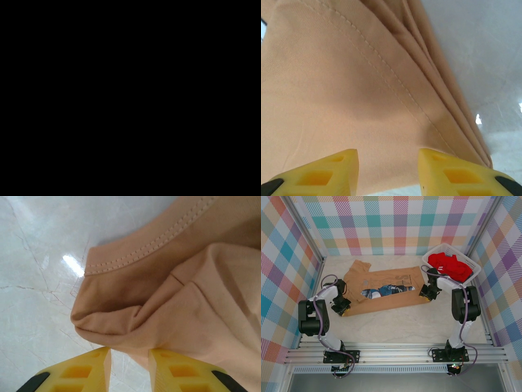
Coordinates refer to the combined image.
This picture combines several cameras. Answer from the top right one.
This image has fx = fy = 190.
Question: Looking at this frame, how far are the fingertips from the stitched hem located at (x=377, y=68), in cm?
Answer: It's 4.5 centimeters.

